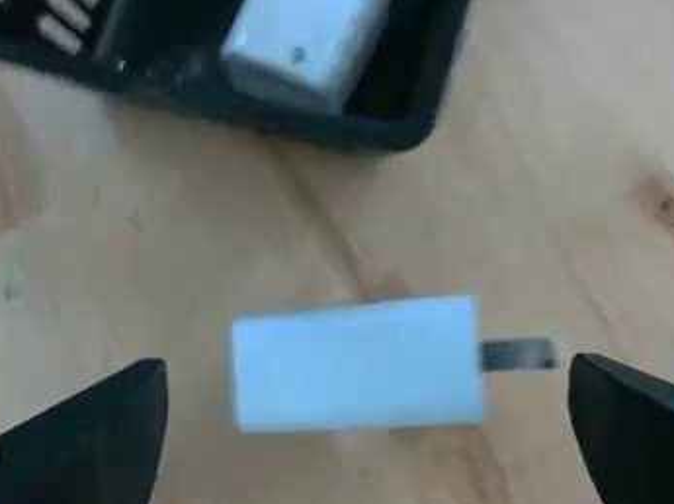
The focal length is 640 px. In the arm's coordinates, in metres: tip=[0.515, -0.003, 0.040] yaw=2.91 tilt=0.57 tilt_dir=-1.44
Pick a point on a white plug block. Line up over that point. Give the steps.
White plug block: at (356, 360)
Where the gripper would land: (388, 389)
Gap right in the picture ≈ -0.005 m
Gap up in the picture ≈ 0.005 m
Picture right, in the arm's axes = (cos(yaw), sin(yaw)) = (cos(2.91), sin(2.91)) = (-0.973, 0.230)
Picture up, in the arm's axes = (-sin(yaw), cos(yaw)) = (-0.230, -0.973)
Move = gap right × picture right + gap up × picture up = -0.005 × (-0.973, 0.230) + 0.005 × (-0.230, -0.973) = (0.004, -0.006) m
Target = tip + move = (0.515, -0.003) + (0.004, -0.006) = (0.519, -0.009) m
Length of the move = √(0.004² + (-0.006)²) = 0.007 m
Lined up to begin with (within 0.02 m)? 0.007 < 0.02, so yes
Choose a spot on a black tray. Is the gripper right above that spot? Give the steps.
Black tray: at (51, 6)
Where the gripper would land: (388, 389)
Gap right in the picture ≈ -0.081 m
Gap up in the picture ≈ 0.091 m
Picture right, in the arm's axes = (cos(yaw), sin(yaw)) = (cos(2.91), sin(2.91)) = (-0.973, 0.230)
Picture up, in the arm's axes = (-sin(yaw), cos(yaw)) = (-0.230, -0.973)
Move = gap right × picture right + gap up × picture up = -0.081 × (-0.973, 0.230) + 0.091 × (-0.230, -0.973) = (0.058, -0.107) m
Target = tip + move = (0.515, -0.003) + (0.058, -0.107) = (0.573, -0.110) m
Length of the move = √(0.058² + (-0.107)²) = 0.122 m
Lined up (within 0.02 m)? 0.122 ≥ 0.02, so no
